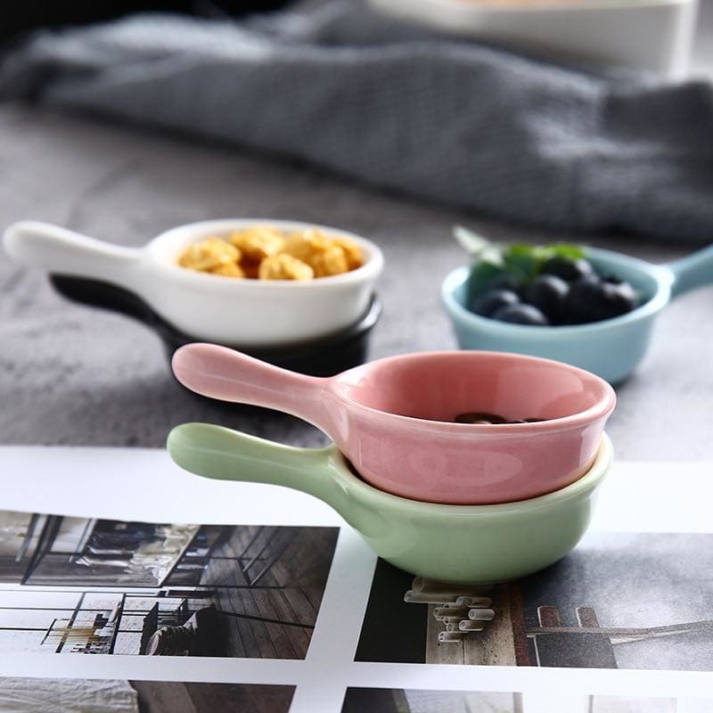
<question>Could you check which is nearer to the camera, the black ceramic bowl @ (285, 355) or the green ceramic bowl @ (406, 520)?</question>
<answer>the green ceramic bowl</answer>
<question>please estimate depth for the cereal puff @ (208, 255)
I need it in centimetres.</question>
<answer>55.7 cm</answer>
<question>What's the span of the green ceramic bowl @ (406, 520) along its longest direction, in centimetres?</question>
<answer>11.5 cm</answer>
